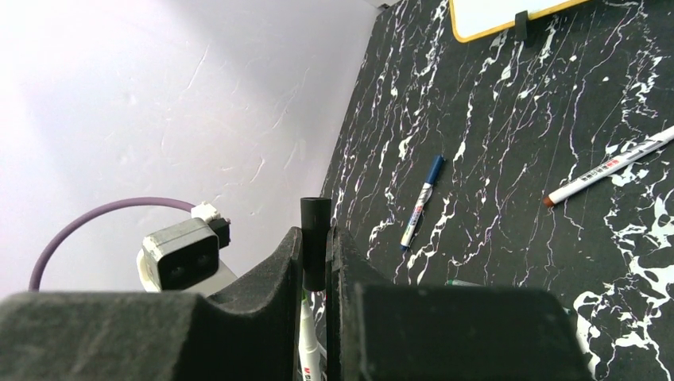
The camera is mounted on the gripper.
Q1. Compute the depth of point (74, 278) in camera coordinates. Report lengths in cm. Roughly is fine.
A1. 62 centimeters, roughly.

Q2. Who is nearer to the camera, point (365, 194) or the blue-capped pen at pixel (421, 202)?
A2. Should be the blue-capped pen at pixel (421, 202).

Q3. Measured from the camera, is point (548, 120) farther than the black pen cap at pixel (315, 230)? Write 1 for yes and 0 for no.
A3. 1

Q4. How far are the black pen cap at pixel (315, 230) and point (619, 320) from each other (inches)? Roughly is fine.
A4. 10 inches

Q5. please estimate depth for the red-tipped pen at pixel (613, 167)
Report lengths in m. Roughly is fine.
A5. Roughly 0.29 meters.

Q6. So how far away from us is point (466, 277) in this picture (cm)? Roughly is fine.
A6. It's 39 centimeters away.

